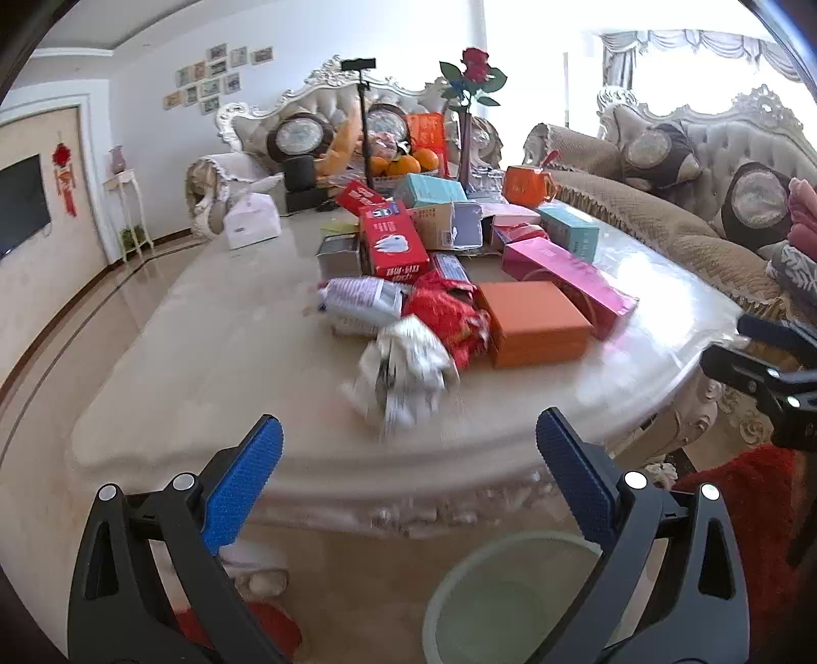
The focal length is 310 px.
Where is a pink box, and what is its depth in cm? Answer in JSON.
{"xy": [594, 301], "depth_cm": 19.4}
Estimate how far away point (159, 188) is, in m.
2.186
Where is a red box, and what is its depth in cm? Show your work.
Location: (395, 252)
Opposite edges: (366, 249), (419, 237)
Apparent span = sqrt((419 - 366)^2 + (249 - 237)^2) = 54 px
Real span ≈ 4.5 cm
Depth = focal length * real span / apparent span = 310 * 4.5 / 54 = 25.8 cm
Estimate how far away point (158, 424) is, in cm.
14.2
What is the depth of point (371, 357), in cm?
13.7
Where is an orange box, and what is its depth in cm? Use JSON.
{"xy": [537, 326], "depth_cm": 17.2}
